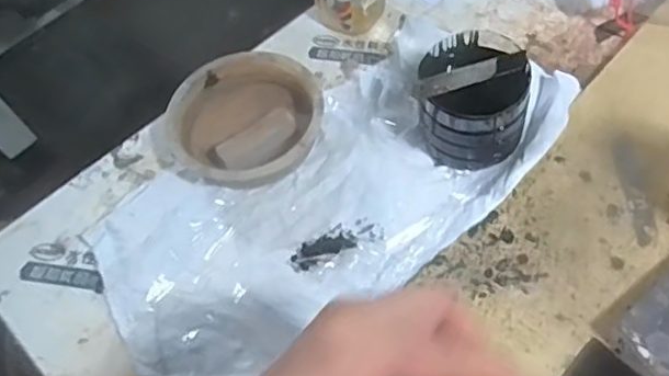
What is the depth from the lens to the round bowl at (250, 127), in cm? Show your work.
Edge pixels: (161, 121), (321, 121)
True size parallel to the image plane ≈ 13.7 cm
Size in the image = 321 − 161 = 160 px
Focal length ≈ 660 px
Depth = focal length × true size ÷ size in the image = 660 × 13.7 ÷ 160 = 56.5 cm
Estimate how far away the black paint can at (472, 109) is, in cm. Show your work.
Edge pixels: (472, 30), (472, 171)
True size parallel to the image plane ≈ 11.6 cm
Size in the image = 171 − 30 = 141 px
Depth = focal length × true size ÷ size in the image = 660 × 11.6 ÷ 141 = 54.3 cm
